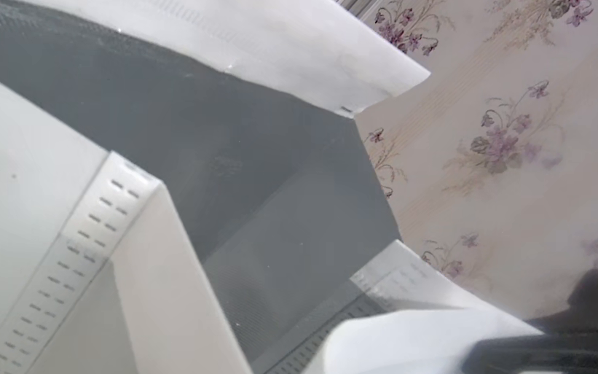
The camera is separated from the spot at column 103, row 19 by 11.6 centimetres.
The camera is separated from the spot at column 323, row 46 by 17.9 centimetres.
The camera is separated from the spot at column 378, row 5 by 94.6 centimetres.
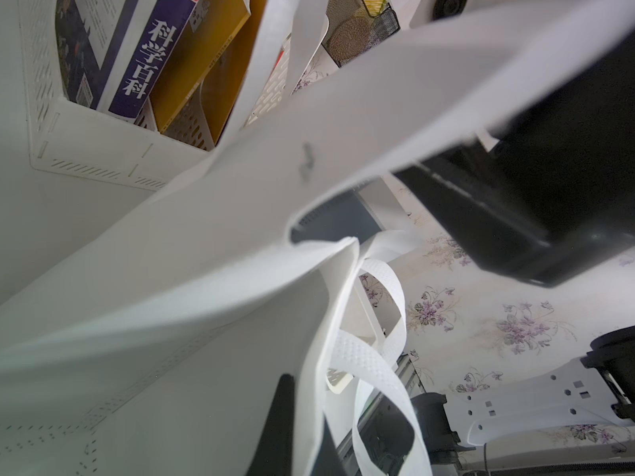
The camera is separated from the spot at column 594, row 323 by 67.2 centimetres.
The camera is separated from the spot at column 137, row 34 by 20.8 centimetres.
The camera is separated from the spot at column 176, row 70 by 26.2 centimetres.
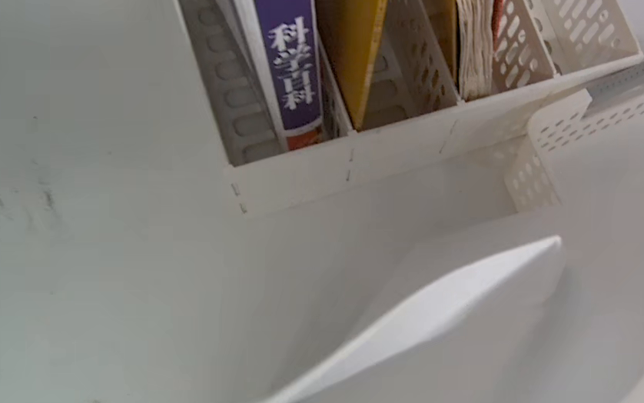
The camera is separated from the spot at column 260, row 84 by 32.3 centimetres.
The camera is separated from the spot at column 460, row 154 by 43.4 centimetres.
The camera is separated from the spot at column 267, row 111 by 38.4 centimetres.
